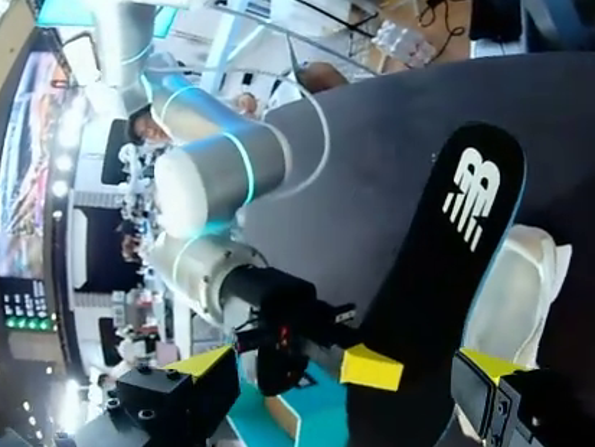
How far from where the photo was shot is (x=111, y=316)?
5840mm

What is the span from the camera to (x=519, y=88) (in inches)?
12.48

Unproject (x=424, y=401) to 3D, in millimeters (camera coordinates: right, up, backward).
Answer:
(77, -114, -158)

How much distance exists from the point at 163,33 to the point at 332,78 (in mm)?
800

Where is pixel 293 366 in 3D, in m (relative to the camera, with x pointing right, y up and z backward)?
(-0.007, -0.128, -0.254)

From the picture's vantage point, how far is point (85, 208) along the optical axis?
5.386 m

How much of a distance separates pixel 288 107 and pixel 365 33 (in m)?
1.264

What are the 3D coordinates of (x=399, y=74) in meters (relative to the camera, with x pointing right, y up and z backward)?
(0.188, 0.294, -0.519)

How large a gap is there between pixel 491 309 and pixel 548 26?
0.760 m

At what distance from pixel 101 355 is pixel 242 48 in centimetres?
706.0

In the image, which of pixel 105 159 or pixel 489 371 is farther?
pixel 105 159

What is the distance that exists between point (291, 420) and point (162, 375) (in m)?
0.803

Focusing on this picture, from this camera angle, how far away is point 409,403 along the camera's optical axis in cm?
16.6

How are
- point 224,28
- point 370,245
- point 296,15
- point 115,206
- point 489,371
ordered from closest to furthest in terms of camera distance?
point 489,371 → point 370,245 → point 296,15 → point 224,28 → point 115,206

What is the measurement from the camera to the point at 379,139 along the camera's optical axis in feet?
1.817

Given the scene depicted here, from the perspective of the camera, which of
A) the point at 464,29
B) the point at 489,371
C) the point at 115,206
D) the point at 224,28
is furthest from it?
the point at 115,206

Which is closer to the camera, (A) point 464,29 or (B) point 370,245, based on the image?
(B) point 370,245

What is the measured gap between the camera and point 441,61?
127.1 cm

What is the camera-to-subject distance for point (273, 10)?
5.677ft

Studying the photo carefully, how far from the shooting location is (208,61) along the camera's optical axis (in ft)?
7.153

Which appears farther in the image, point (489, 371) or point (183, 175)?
point (183, 175)

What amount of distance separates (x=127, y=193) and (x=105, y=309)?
13.500 feet

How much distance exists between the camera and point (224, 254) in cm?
30.9
